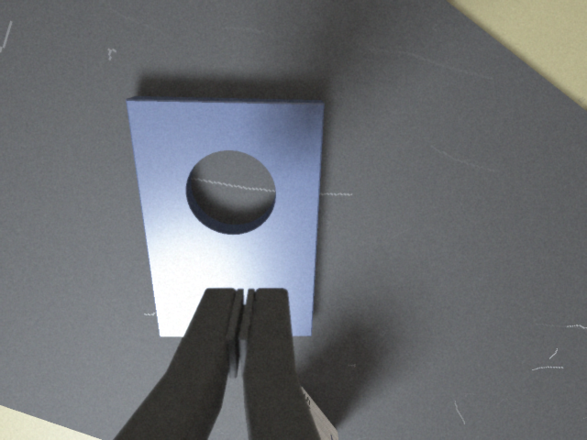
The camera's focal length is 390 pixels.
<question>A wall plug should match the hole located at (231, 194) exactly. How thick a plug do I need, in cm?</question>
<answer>3.3 centimetres</answer>
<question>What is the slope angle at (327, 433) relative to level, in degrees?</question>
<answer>90°</answer>
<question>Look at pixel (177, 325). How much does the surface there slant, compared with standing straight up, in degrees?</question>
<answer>90°</answer>
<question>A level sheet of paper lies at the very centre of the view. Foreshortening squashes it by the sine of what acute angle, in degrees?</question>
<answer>66°</answer>
